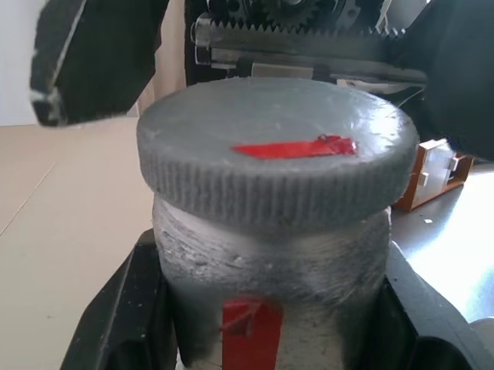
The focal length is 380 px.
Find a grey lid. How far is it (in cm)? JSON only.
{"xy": [303, 188], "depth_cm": 5.2}
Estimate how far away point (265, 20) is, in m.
0.10
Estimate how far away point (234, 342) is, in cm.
6.3
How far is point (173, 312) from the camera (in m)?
0.07
